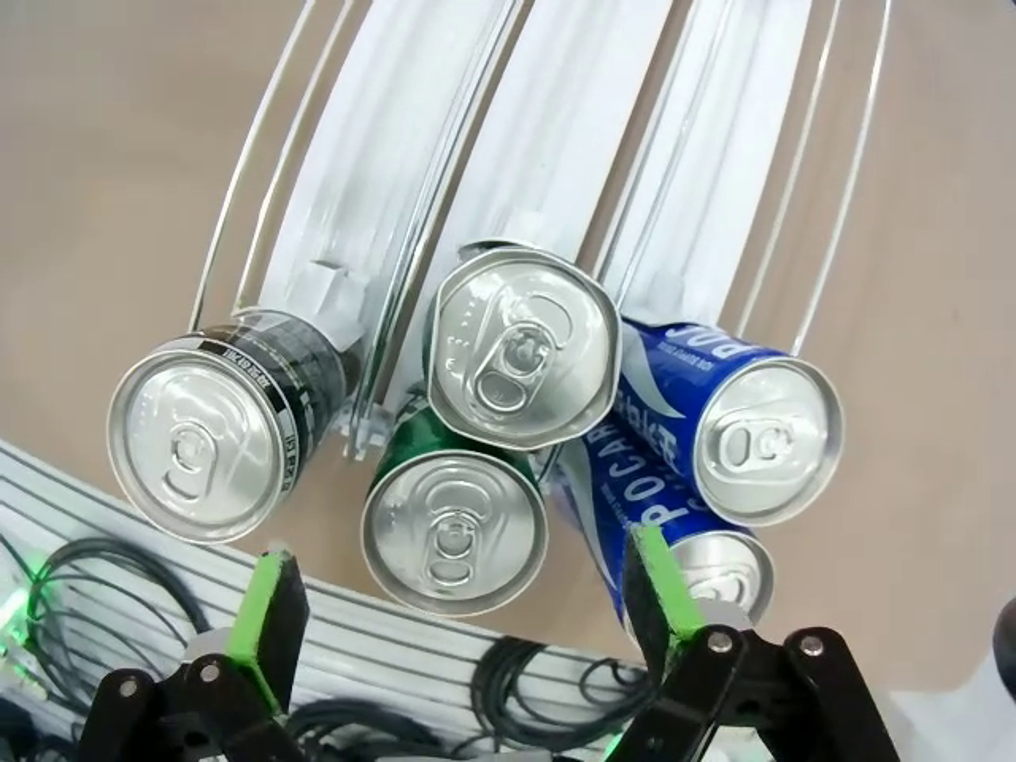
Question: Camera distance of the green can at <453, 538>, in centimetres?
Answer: 15.1

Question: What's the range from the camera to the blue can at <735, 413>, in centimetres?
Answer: 15.1

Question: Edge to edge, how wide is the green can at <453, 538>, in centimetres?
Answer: 5.0

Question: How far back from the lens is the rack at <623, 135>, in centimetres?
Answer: 25.7

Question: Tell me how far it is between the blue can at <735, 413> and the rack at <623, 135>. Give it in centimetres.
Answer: 16.9

